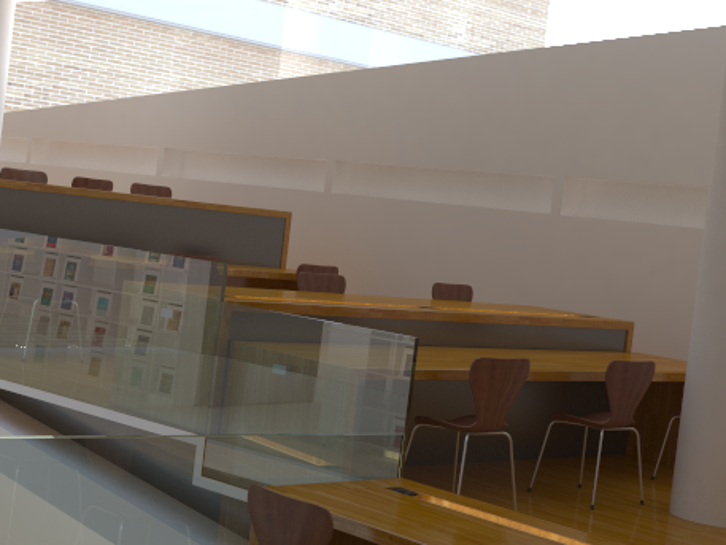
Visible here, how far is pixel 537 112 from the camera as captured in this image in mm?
9725

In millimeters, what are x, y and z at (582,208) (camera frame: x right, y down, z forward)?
(1480, -433, 9698)

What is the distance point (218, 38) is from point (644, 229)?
188 inches

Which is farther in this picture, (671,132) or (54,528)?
(671,132)

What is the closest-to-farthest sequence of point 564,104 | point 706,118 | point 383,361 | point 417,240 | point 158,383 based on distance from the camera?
1. point 383,361
2. point 158,383
3. point 706,118
4. point 564,104
5. point 417,240

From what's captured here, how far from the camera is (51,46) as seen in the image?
14.2 m

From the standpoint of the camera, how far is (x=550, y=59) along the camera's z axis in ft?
31.7

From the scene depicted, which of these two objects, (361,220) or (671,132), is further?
(361,220)

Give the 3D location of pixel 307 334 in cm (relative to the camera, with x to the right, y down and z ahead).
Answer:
(-23, 26, 583)

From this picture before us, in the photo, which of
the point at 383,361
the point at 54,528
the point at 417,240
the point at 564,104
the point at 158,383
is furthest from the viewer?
the point at 417,240

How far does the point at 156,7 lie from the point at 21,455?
360 inches

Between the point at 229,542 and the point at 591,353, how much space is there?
11.6ft

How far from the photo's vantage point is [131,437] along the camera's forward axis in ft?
15.3

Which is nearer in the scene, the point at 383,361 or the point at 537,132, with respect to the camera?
the point at 383,361

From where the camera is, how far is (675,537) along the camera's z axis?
618 cm

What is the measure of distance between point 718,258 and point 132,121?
24.6ft

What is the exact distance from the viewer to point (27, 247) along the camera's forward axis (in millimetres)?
7062

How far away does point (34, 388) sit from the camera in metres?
6.97

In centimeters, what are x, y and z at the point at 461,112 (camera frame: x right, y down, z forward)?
(70, -115, 1019)

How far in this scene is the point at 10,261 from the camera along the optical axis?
23.5 ft

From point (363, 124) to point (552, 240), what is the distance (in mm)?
2026

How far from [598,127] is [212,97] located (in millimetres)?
4020

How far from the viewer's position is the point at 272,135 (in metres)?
11.6
